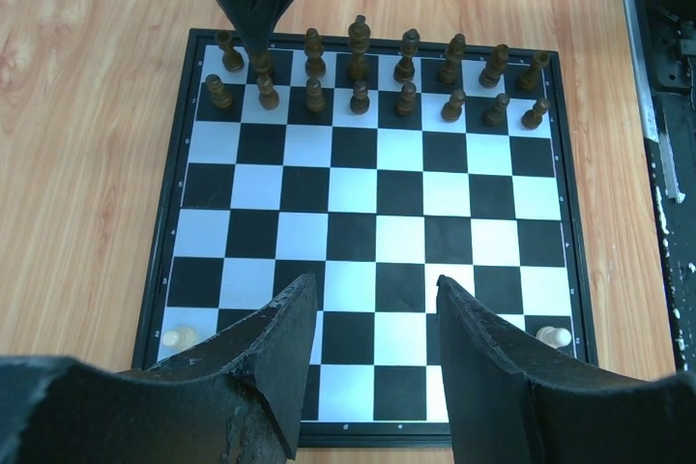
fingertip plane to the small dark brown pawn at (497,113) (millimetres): 202
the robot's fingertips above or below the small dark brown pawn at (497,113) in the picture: below
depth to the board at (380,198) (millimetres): 315
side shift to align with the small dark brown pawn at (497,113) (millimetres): 93 to the right
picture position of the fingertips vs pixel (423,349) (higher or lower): higher
